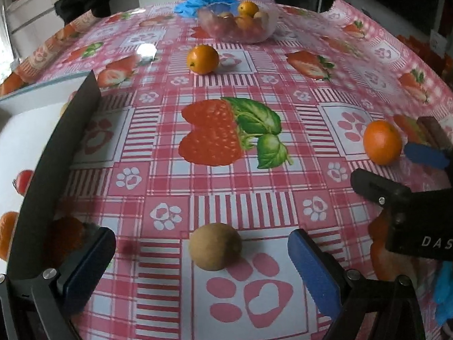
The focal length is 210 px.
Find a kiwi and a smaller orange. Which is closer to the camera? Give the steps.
Kiwi: pixel (215, 247), depth ≈ 9.2 cm
Smaller orange: pixel (203, 59), depth ≈ 19.2 cm
Depths: 9.2 < 19.2
Closer: kiwi
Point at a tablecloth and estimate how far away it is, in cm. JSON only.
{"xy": [266, 100], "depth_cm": 18.4}
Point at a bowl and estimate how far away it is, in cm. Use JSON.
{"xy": [238, 23], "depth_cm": 22.4}
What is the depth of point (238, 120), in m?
0.168
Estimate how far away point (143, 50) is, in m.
0.269
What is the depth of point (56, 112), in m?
0.195
